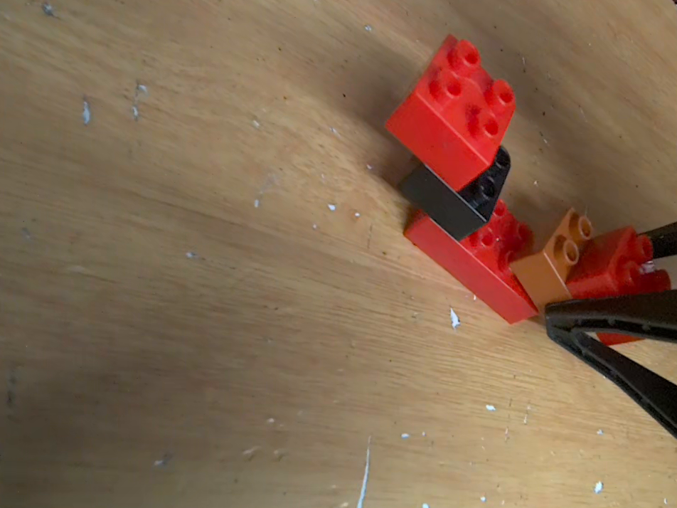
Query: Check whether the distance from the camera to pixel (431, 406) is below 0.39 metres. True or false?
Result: True
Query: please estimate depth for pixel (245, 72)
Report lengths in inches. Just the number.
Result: 7.6
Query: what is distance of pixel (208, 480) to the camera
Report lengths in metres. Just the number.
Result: 0.146
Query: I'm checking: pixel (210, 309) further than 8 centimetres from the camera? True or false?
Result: True
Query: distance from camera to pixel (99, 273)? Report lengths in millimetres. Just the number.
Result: 154
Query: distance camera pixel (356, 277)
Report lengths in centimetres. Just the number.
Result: 18.4
